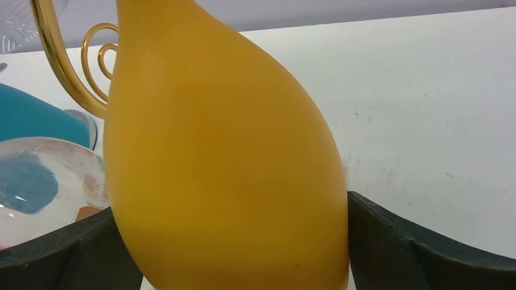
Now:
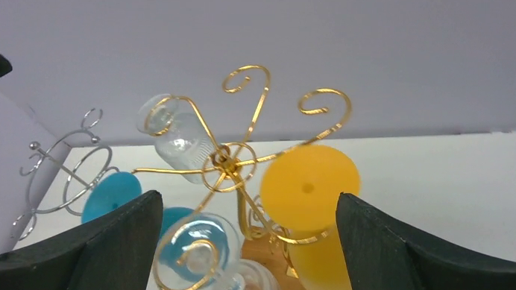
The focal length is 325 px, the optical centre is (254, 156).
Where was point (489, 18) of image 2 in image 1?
out of view
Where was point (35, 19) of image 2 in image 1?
out of view
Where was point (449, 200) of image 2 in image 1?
[484, 94]
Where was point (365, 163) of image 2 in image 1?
[359, 51]
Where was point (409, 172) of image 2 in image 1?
[424, 59]
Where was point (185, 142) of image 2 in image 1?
out of view
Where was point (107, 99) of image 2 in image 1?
out of view
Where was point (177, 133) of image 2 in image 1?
out of view
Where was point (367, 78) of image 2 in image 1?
out of view
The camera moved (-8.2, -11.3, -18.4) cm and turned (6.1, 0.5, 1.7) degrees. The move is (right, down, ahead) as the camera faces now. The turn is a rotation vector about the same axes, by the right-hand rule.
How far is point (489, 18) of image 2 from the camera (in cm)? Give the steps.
In image 1: out of view, so can't triangulate
Depth: about 43.3 cm
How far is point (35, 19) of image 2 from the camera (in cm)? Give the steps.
In image 1: out of view, so can't triangulate
Depth: about 57.4 cm
